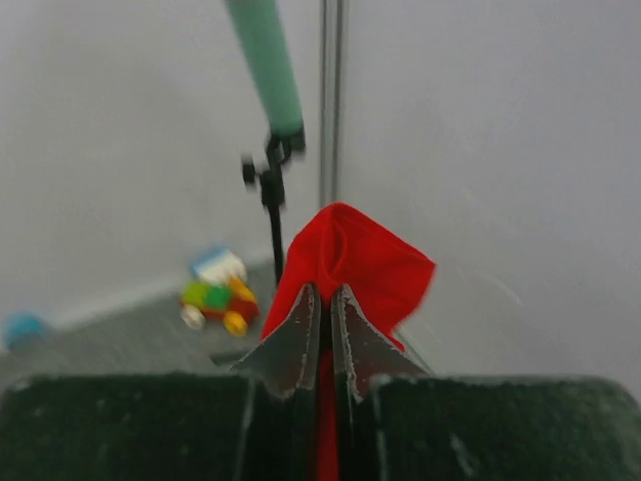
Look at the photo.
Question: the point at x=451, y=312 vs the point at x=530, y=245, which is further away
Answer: The point at x=451, y=312

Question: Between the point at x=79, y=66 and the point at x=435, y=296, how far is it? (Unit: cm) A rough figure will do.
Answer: 51 centimetres

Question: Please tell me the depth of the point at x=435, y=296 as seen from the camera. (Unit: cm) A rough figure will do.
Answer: 58 centimetres

